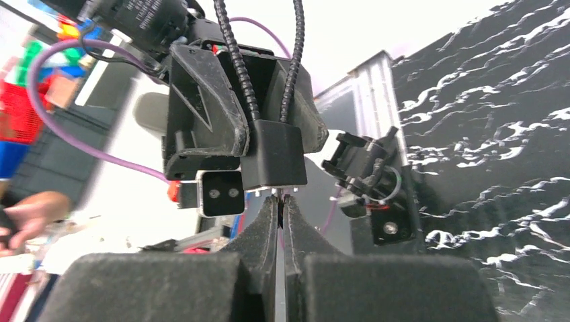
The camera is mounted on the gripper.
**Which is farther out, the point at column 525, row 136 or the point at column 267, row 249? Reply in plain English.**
Comparing the point at column 267, row 249 and the point at column 525, row 136, the more distant object is the point at column 525, row 136.

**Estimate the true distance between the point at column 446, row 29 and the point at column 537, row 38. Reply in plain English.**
The point at column 446, row 29 and the point at column 537, row 38 sit about 6 inches from each other.

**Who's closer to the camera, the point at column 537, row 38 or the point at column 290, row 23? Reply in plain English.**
In this photo, of the point at column 537, row 38 and the point at column 290, row 23, the one closer to the camera is the point at column 537, row 38.

